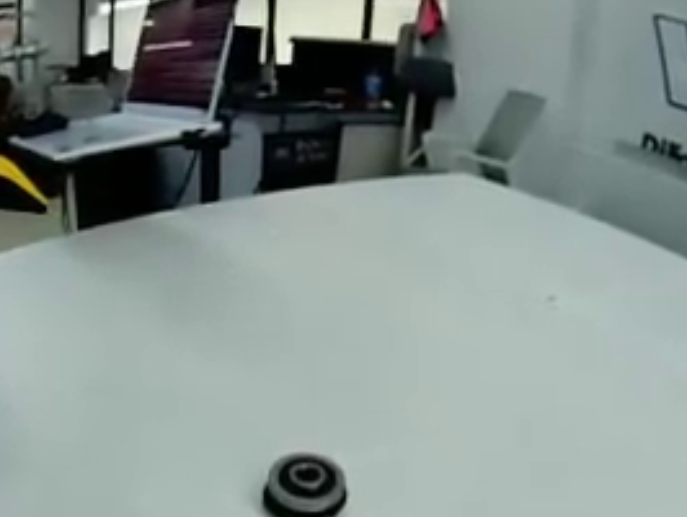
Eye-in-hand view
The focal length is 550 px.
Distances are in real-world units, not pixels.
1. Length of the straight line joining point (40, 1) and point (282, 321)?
Straight line: 566.3 cm.
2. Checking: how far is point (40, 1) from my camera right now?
It's 448.5 cm away.
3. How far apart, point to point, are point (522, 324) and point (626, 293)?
It's about 26.7 cm.
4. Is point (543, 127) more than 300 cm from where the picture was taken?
nope
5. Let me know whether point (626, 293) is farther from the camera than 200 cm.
nope
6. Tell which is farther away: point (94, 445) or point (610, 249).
point (610, 249)
